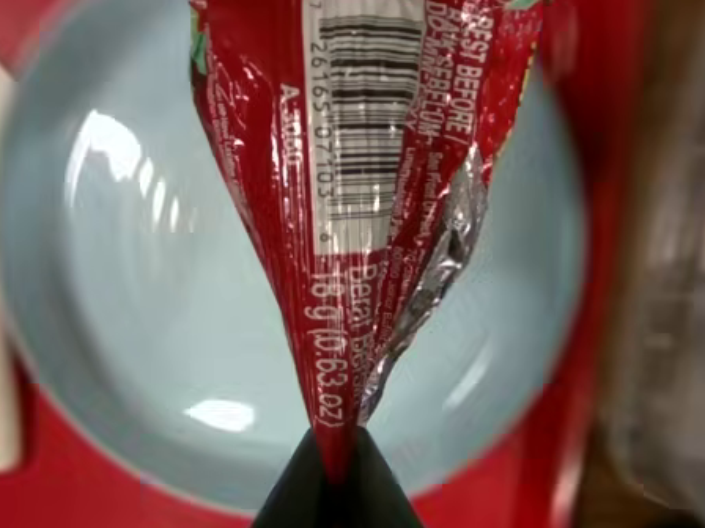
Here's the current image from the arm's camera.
From this vantage point, how far off is the point at column 110, row 261? A rough figure will do. roughly 17cm
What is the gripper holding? The gripper is holding a red wrapper by its narrow end.
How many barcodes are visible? There is one barcode visible.
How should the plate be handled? Grip the rim gently and keep it level.
